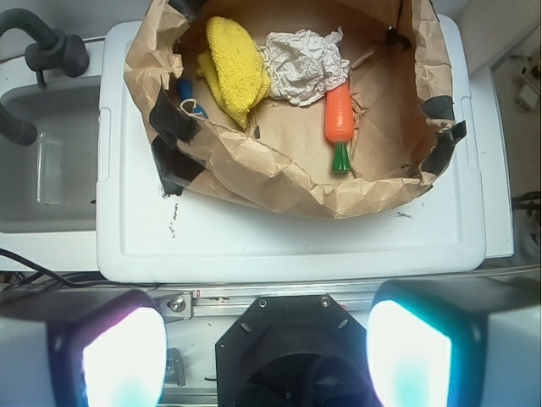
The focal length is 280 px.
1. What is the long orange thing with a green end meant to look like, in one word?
Carrot
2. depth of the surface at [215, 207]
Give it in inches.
about 11.0 inches
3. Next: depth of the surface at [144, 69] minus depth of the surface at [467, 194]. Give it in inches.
about -2.9 inches
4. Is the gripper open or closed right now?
It's open
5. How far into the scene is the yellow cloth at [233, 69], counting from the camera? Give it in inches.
about 9.9 inches
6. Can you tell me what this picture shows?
A robot gripper's view of an open brown paper bag holding a few items, set on a white plastic surface next to a grey sink.
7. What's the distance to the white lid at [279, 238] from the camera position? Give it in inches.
about 10.9 inches
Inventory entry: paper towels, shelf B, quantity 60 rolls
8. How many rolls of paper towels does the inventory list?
60 rolls
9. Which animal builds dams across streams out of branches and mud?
The beaver
